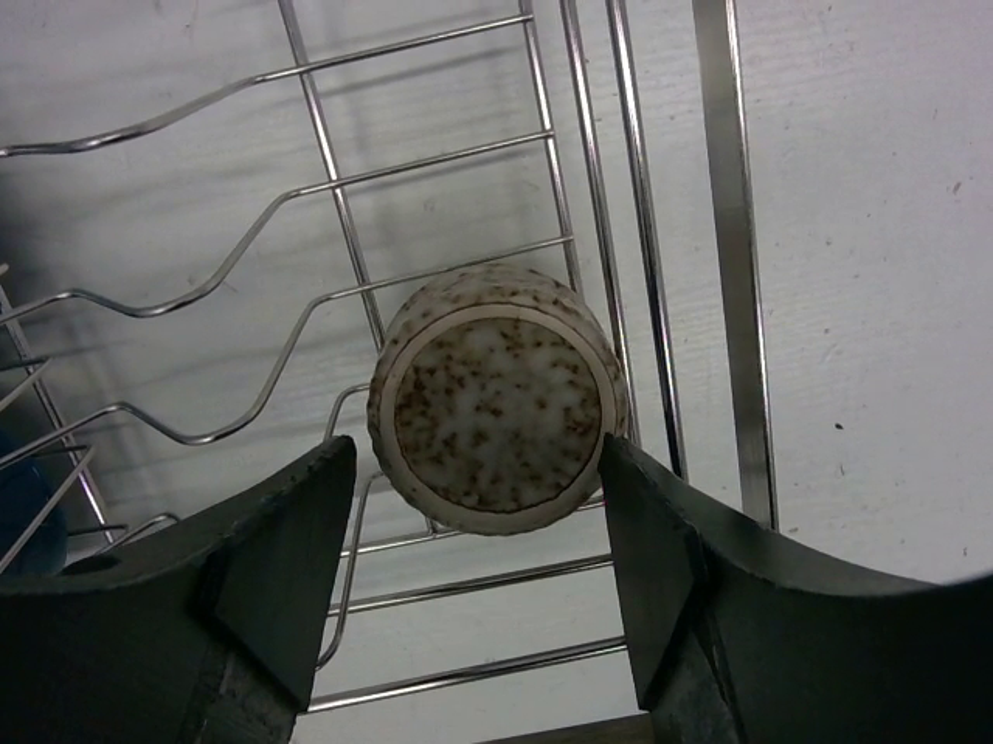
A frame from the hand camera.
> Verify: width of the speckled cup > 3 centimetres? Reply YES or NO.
YES
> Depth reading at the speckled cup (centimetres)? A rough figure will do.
It's about 15 centimetres away.
